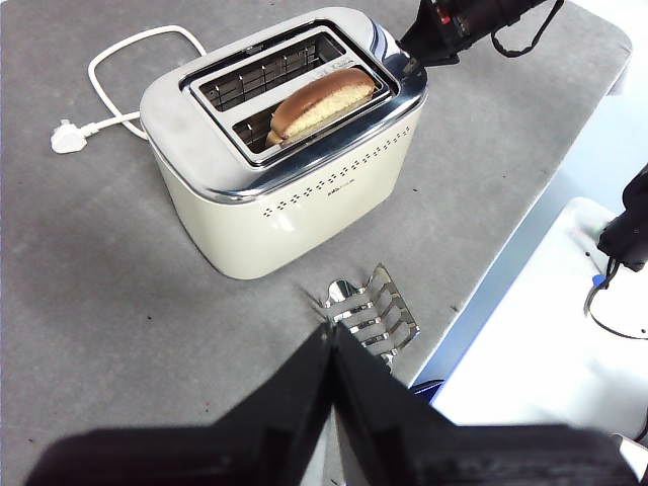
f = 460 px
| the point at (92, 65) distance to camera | 0.63 m |
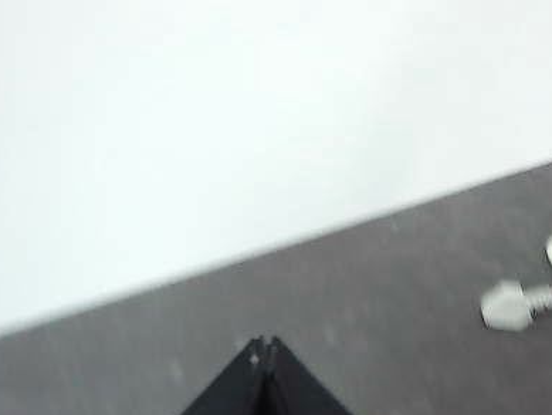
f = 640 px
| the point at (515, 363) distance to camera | 0.50 m |
